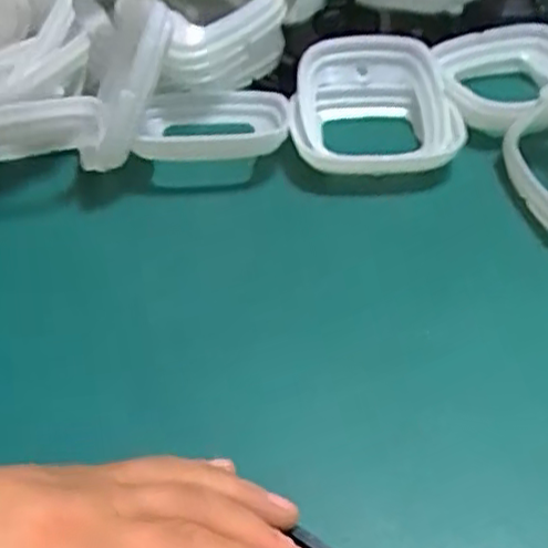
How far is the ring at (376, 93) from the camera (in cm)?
48.4
